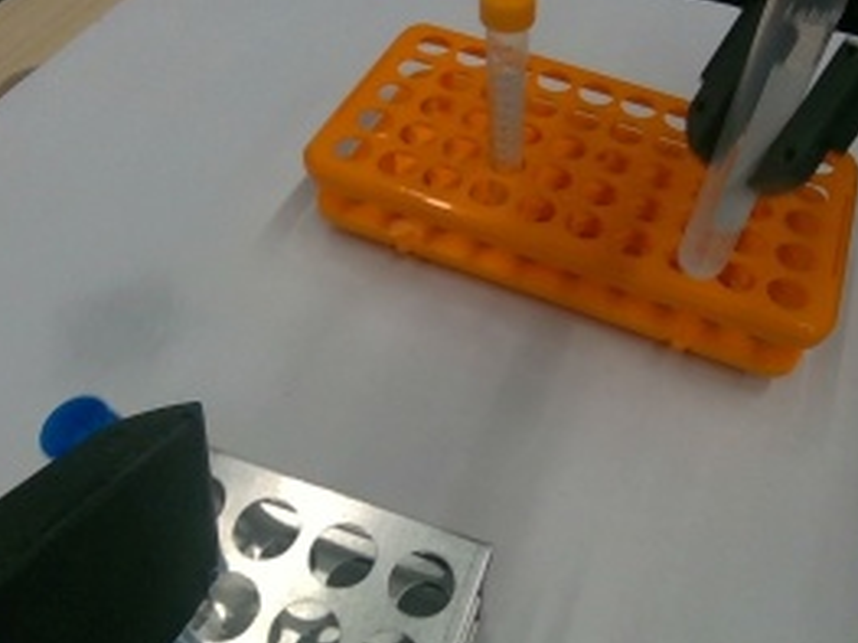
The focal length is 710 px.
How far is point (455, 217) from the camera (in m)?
0.31
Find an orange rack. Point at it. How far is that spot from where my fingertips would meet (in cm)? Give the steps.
Where the fingertips would meet: pixel (553, 426), depth ≈ 11.4 cm
Orange rack: pixel (562, 230), depth ≈ 30.5 cm
Forward = object depth − fingertip depth = 30.5 − 11.4 = 19.1 cm
Right of the fingertips ≈ 2.0 cm
Down from the fingertips ≈ -7.2 cm
Distance = √(forward² + right² + down²) = √(19.1² + 2.0² + (-7.2)²) = 20.5 cm
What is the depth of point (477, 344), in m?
0.33
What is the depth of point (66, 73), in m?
0.41
